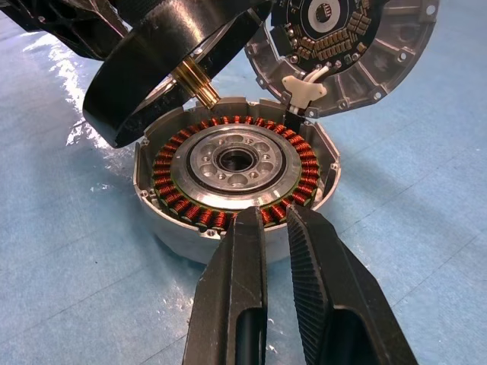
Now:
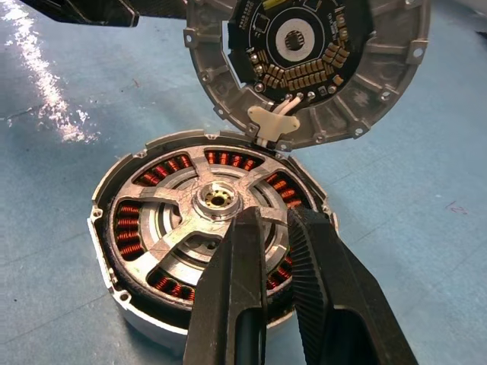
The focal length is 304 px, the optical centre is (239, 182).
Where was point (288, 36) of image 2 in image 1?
[318, 9]
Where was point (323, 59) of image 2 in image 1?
[348, 28]
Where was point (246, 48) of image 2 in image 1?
[284, 24]
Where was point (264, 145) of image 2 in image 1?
[295, 112]
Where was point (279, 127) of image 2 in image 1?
[308, 94]
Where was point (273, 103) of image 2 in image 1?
[305, 73]
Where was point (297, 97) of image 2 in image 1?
[326, 66]
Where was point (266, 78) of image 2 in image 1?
[300, 50]
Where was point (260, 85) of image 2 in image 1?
[295, 57]
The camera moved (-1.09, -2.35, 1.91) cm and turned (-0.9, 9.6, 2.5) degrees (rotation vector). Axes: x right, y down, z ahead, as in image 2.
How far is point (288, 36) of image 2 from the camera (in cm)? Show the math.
In image 1: (318, 9)
Lens distortion: small
Corrected for the turn = (318, 9) rotated by (0.9, -9.6, -2.5) degrees = (258, 5)
Parallax in y = 5 - 36 = -31 px
Pixels from centre = 5 - 182 = -177 px
Depth = (focal length · move down - pixels from centre · move ahead) / parallax = (304 · (-2.35) - (-177) · 1.91) / (-31) = (-714.4 - (-338.07)) / (-31) = -376.33 / (-31) = 12.1 cm
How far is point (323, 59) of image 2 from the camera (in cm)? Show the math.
In image 1: (348, 28)
Lens distortion: small
Corrected for the turn = (348, 28) rotated by (0.9, -9.6, -2.5) degrees = (287, 25)
Parallax in x = 287 - 323 = -36 px
Pixels from centre = 287 - 239 = 48 px
Depth = (focal length · move right - pixels from centre · move ahead) / parallax = (304 · (-1.09) - 48 · 1.91) / (-36) = (-331.36 - 91.68) / (-36) = -423.04 / (-36) = 11.8 cm
